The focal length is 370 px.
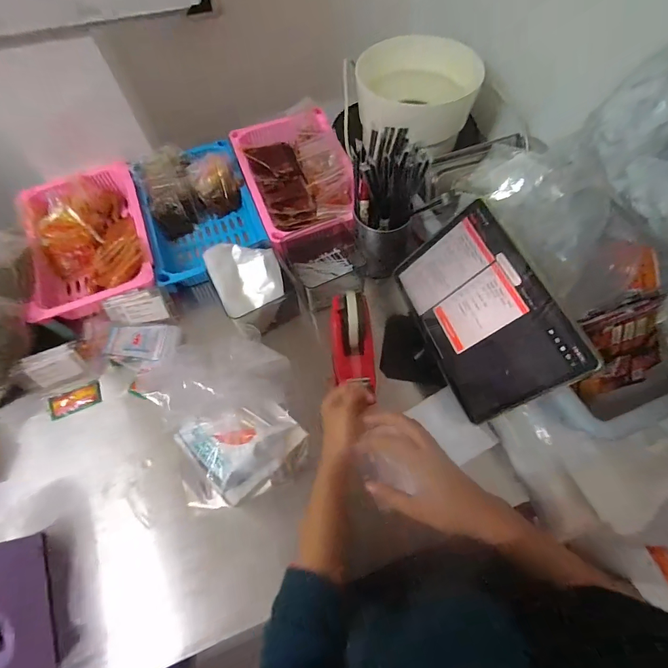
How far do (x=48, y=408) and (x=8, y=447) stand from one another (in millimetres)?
128

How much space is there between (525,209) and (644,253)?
17.1 cm

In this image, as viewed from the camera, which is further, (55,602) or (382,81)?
(382,81)

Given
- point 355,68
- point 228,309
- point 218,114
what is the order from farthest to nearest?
point 218,114 → point 355,68 → point 228,309

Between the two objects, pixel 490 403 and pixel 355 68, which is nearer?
pixel 490 403

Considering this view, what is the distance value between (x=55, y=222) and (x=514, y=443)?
0.844 metres

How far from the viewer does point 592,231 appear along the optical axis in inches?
19.28

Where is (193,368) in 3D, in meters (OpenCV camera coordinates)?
(-0.237, 0.058, 0.617)

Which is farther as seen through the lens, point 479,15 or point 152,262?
point 479,15

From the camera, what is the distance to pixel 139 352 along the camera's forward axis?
1.845 feet

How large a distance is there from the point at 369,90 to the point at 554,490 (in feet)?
2.328

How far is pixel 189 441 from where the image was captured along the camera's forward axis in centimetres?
40.6

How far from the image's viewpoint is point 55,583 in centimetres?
47.8

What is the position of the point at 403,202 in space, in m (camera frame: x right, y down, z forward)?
(0.103, -0.195, 0.544)

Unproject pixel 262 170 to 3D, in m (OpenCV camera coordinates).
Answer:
(-0.140, -0.320, 0.717)

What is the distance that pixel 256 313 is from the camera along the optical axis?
58.9 cm

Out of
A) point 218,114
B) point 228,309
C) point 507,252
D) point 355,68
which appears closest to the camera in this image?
point 507,252

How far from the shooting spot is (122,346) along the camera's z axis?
0.548 m

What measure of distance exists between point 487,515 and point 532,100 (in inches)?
29.50

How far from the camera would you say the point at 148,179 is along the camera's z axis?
26.78 inches

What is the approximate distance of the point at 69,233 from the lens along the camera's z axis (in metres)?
0.659

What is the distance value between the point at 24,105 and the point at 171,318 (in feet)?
1.279

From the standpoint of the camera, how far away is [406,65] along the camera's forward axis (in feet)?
2.106
